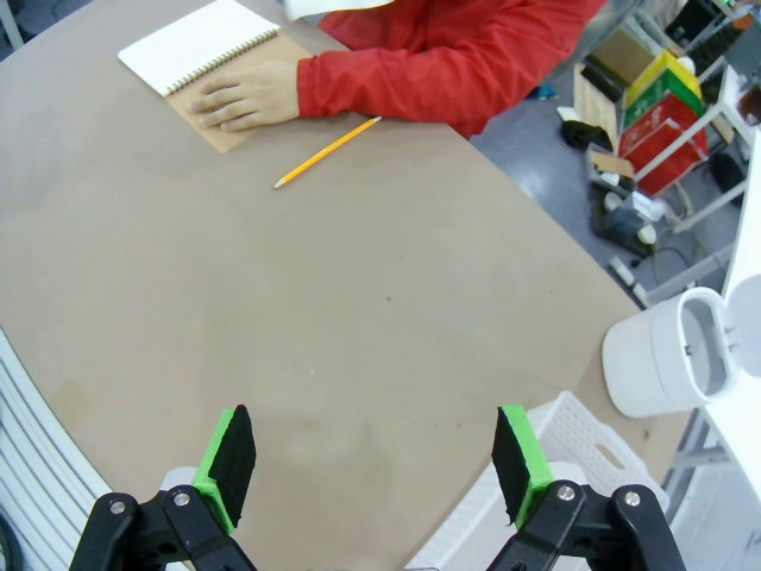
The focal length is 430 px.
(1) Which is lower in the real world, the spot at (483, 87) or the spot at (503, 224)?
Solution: The spot at (503, 224).
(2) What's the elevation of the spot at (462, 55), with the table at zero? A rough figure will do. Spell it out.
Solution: Nine centimetres.
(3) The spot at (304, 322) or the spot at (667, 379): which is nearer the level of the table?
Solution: The spot at (304, 322).
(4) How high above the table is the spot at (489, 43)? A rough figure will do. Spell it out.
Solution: Eleven centimetres.
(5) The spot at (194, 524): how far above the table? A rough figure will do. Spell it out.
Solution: Thirty-two centimetres.
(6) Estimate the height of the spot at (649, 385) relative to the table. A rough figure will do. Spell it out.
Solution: Eight centimetres.
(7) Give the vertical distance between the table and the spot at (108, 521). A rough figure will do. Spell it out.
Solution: Thirty-two centimetres.
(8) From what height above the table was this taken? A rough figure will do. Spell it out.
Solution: Forty-two centimetres.
